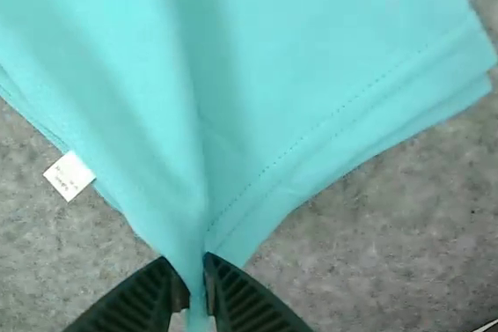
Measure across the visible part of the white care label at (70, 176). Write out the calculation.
Real size ≈ 1.5 cm
Edge pixels: (56, 161), (82, 189)
Size in the image = sqrt((82 - 56)^2 + (189 - 161)^2) = 38 px
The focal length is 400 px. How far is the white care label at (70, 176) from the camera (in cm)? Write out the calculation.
Depth = focal length * real size / size in the image = 400 * 1.5 / 38 = 15.8 cm
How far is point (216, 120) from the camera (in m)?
0.148
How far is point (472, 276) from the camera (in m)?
0.189
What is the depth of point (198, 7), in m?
0.132
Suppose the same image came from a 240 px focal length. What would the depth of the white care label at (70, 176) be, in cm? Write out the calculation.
Depth = focal length * real size / size in the image = 240 * 1.5 / 38 = 9.5 cm
